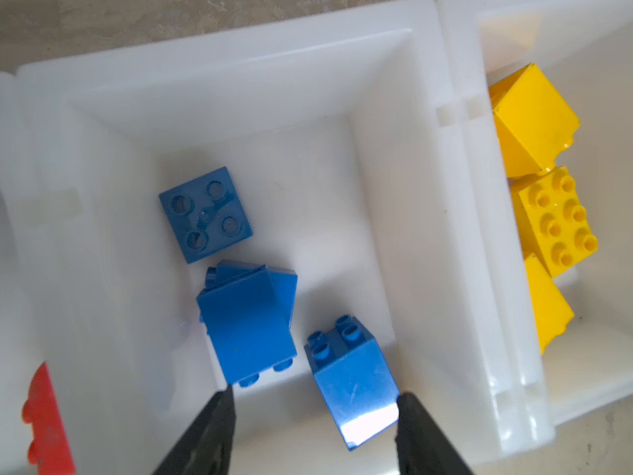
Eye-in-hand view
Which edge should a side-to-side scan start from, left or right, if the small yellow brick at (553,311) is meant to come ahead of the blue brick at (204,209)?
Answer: right
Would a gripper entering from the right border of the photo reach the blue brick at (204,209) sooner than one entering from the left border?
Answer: no
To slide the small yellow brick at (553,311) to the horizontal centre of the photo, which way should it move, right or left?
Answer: left
